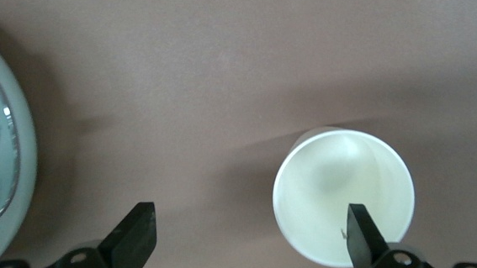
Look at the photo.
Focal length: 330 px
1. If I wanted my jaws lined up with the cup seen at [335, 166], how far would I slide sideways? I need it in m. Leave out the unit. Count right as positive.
+0.060
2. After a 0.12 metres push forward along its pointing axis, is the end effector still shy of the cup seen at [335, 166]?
no
